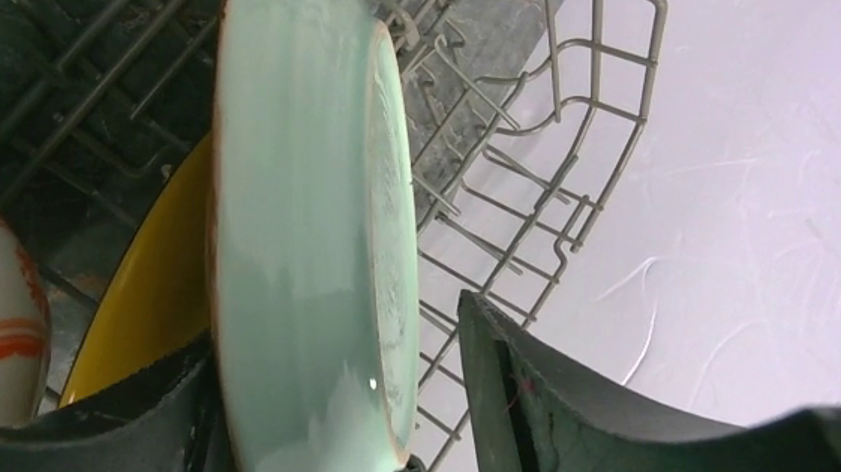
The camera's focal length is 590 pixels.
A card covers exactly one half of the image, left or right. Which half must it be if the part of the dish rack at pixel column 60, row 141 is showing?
Right
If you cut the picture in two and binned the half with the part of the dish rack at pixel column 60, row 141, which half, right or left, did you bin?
Left
